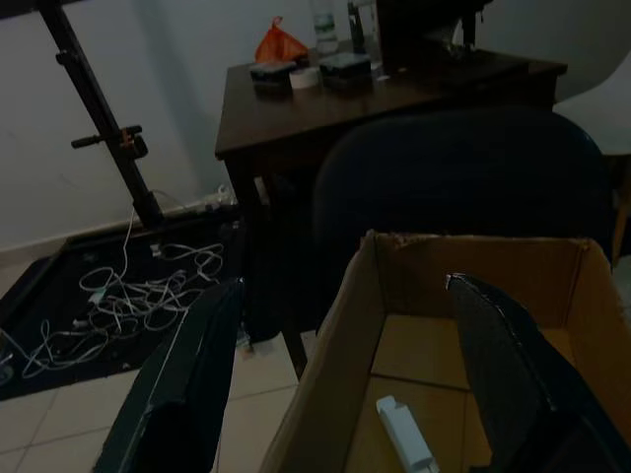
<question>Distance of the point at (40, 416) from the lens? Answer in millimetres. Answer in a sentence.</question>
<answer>The distance from the camera to the point at (40, 416) is 1118mm.</answer>
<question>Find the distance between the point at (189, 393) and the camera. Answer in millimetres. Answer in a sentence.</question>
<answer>The range from the camera to the point at (189, 393) is 67mm.</answer>
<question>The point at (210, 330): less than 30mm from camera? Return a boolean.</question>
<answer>False</answer>
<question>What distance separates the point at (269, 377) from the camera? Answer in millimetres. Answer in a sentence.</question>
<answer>From the viewpoint of this photo, the point at (269, 377) is 1085mm away.</answer>
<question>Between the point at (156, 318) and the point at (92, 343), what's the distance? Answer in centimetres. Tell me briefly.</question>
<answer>Straight-line distance, the point at (156, 318) to the point at (92, 343): 21.2cm.</answer>
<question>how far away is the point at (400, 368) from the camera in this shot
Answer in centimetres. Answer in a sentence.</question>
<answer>In this image, the depth of the point at (400, 368) is roughly 59.3cm.</answer>
